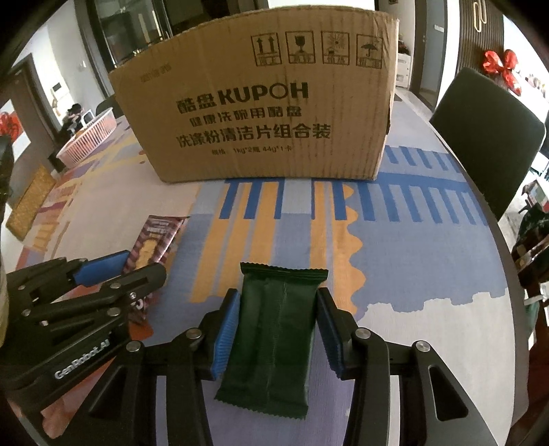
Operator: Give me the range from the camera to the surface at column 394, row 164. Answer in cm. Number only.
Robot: 19.4
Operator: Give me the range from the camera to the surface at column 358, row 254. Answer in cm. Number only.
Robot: 14.5
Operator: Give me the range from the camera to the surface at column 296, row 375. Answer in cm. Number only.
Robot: 9.2
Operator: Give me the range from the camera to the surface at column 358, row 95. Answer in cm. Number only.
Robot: 11.2
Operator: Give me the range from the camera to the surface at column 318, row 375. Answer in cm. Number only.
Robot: 10.5
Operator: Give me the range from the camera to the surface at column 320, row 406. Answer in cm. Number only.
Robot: 9.3
